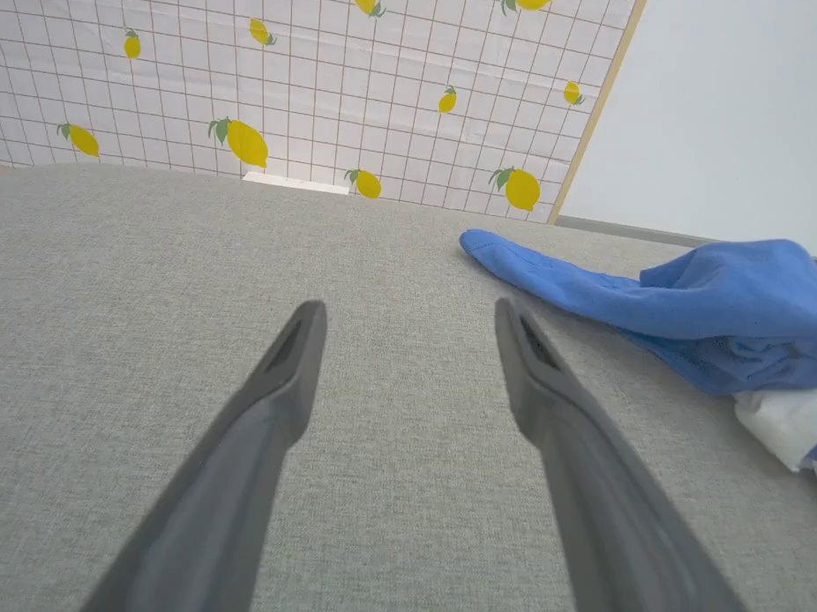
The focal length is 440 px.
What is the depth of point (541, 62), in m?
0.720
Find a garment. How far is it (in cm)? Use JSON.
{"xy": [711, 308], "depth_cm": 22.8}
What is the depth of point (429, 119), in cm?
77.9
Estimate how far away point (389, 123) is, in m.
0.784
